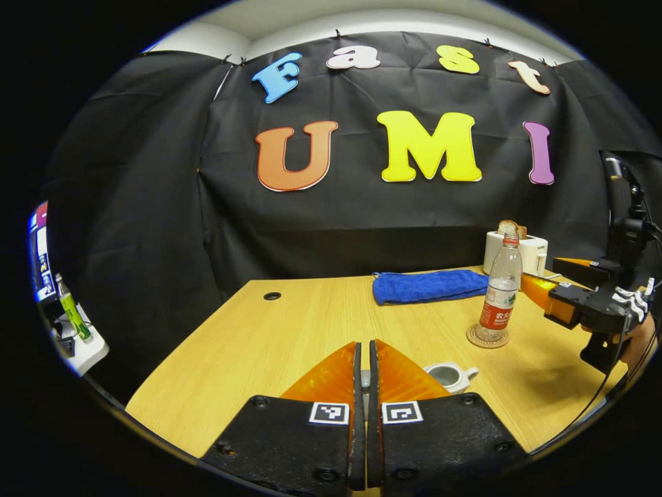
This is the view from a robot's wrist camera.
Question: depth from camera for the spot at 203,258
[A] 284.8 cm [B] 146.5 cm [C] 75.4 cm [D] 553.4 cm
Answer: C

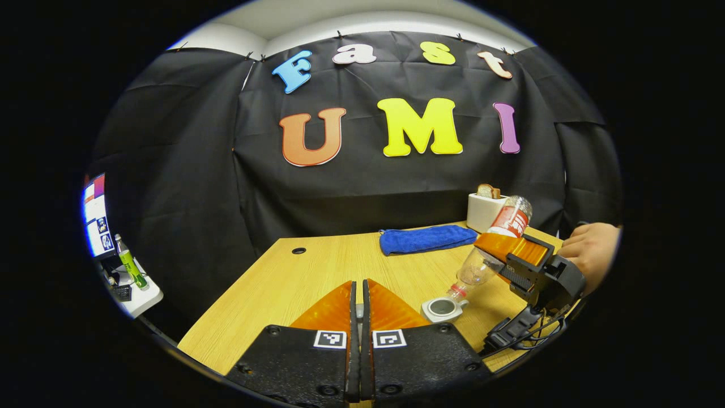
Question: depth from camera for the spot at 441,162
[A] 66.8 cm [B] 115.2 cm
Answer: A

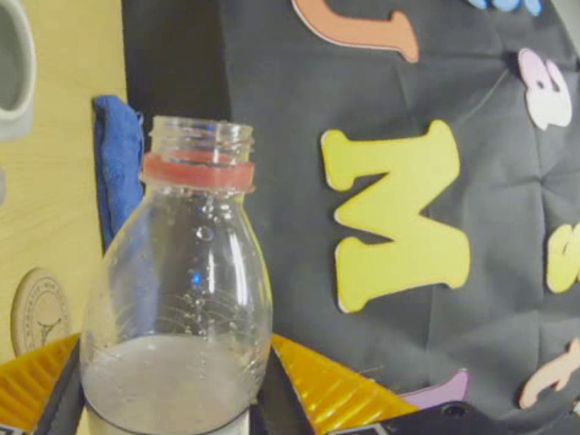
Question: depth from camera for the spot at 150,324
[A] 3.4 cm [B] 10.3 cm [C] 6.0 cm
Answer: B

